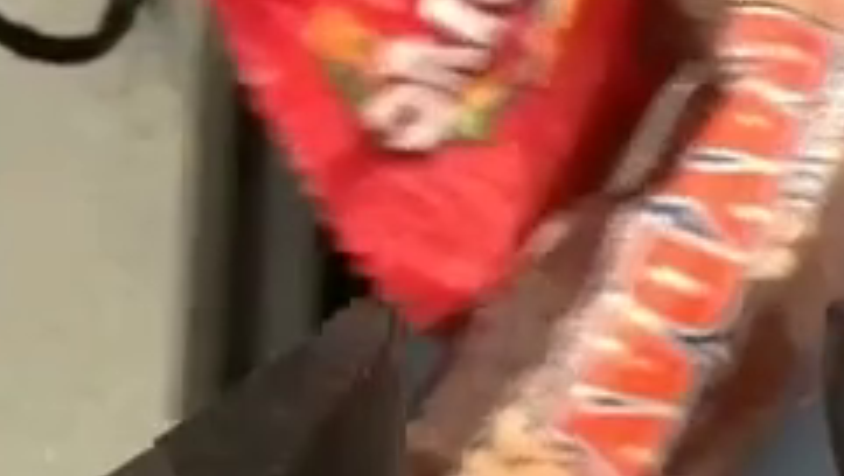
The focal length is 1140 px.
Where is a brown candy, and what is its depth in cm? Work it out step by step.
Position in the image: (607, 400)
Edges: (548, 230), (806, 363)
Apparent span = sqrt((806 - 548)^2 + (363 - 230)^2) = 290 px
Physical span: about 3.0 cm
Distance = focal length * physical span / apparent span = 1140 * 3.0 / 290 = 11.8 cm
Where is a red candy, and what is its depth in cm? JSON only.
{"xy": [429, 8], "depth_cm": 12.9}
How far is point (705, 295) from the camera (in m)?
0.12
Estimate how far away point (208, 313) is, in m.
0.14
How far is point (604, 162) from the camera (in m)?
0.13
